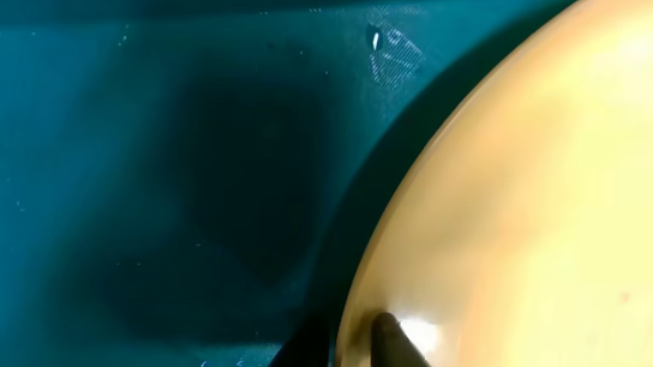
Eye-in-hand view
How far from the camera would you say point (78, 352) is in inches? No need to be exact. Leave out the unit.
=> 4
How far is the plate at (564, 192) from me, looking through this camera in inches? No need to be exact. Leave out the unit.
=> 4
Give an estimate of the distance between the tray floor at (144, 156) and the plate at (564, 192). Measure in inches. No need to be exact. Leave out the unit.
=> 4
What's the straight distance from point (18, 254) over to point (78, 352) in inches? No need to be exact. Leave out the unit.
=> 1
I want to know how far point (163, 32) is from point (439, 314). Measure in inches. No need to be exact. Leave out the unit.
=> 4
